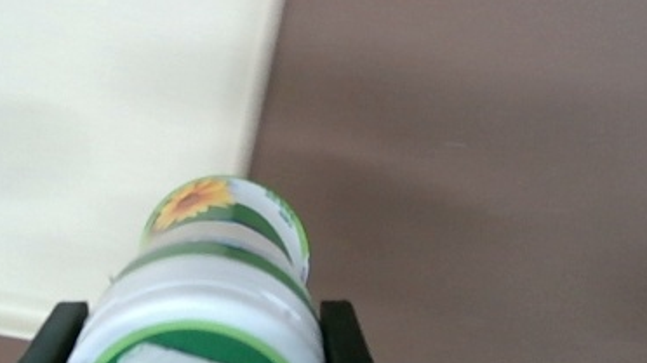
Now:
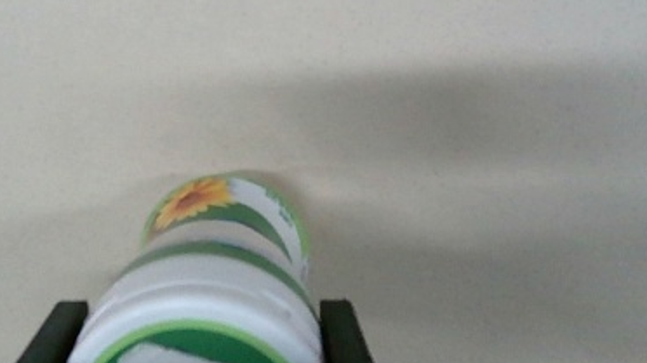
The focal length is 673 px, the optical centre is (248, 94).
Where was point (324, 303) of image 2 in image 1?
on the gripper
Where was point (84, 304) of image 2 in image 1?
on the gripper
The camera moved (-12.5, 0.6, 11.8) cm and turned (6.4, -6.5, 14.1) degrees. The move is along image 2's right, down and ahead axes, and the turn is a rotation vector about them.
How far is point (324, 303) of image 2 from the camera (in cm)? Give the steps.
Same point in image 1: it moves with the camera, so can't triangulate
Estimated depth ≈ 14.1 cm
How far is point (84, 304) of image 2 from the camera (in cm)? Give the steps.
Same point in image 1: it moves with the camera, so can't triangulate
Estimated depth ≈ 14.3 cm
